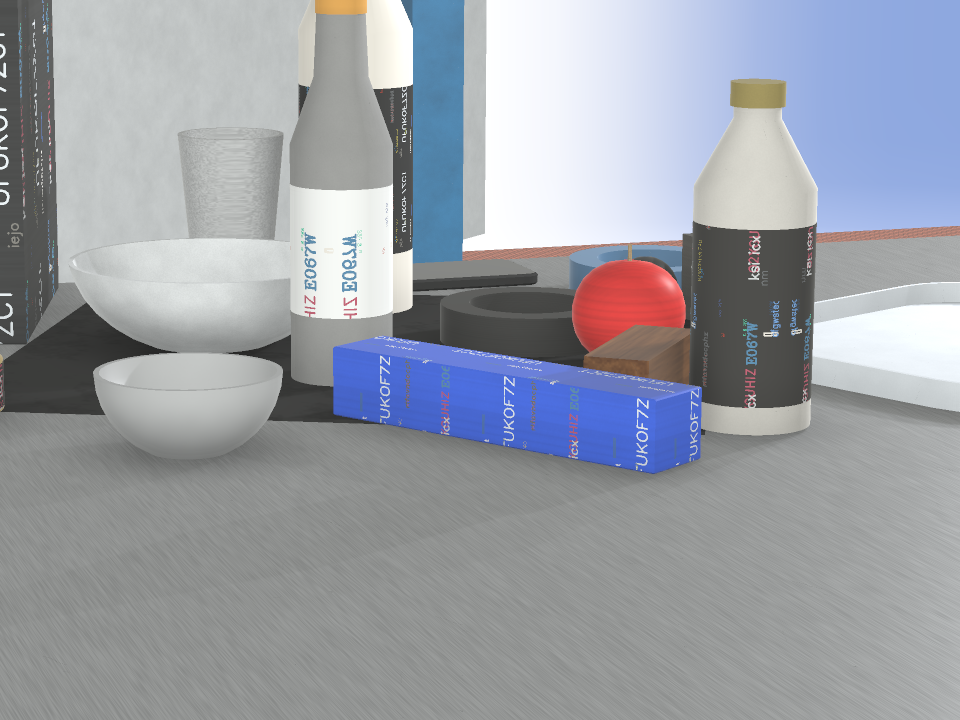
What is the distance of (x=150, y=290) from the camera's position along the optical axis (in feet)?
5.310

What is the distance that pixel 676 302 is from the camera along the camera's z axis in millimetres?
1622

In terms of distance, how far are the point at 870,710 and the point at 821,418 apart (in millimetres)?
501

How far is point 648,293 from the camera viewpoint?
1.611 m

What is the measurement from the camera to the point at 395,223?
1.795 metres

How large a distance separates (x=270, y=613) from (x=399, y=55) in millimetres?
705

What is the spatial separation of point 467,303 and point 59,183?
146.56 inches

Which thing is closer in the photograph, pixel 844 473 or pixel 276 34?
pixel 844 473

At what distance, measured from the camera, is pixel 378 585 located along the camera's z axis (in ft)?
3.883

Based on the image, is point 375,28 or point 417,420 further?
point 375,28

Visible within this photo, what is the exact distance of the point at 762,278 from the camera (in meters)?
1.446

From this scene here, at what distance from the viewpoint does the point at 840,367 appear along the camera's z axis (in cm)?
157.9

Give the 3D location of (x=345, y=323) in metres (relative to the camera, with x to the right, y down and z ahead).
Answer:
(-0.078, -0.021, 1.571)

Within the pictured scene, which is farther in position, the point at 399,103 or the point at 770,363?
the point at 399,103

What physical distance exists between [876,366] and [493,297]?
10.26 inches

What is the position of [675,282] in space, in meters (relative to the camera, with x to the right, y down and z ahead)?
(0.118, -0.047, 1.631)

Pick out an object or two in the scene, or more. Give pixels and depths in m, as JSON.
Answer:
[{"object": "box", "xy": [519, 403], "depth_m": 1.422}]

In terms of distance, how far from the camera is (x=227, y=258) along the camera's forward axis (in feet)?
5.833
